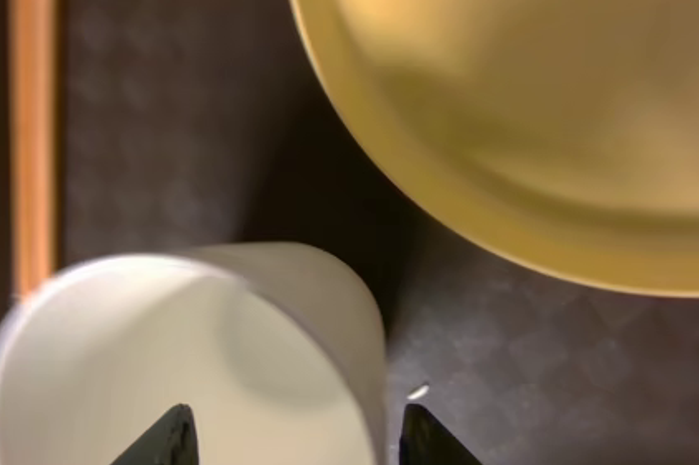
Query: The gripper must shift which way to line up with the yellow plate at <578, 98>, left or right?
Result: Right
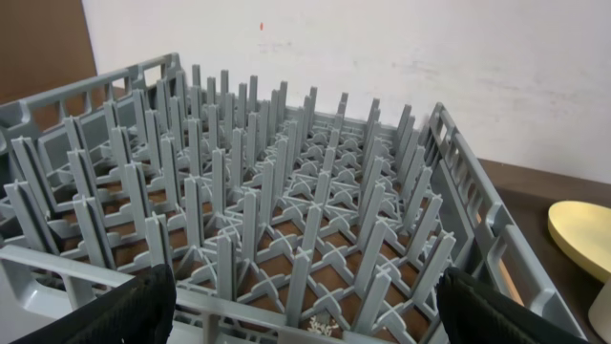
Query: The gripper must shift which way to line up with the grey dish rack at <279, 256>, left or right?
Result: Left
